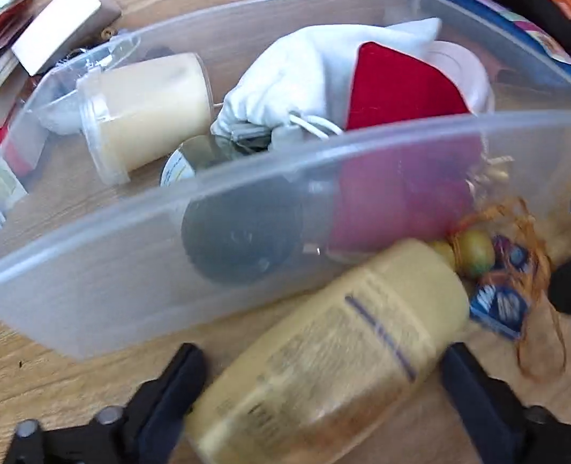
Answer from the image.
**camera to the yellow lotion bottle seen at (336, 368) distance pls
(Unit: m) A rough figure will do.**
Around 0.09 m.

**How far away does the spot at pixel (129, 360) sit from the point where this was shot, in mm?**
The spot at pixel (129, 360) sits about 121 mm away.

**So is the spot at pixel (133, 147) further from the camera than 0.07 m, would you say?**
yes

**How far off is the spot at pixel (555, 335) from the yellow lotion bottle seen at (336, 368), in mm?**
The distance is about 110 mm.

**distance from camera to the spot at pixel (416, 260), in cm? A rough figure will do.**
11 cm from the camera.

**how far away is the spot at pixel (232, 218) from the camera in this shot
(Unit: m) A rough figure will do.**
Approximately 0.08 m.

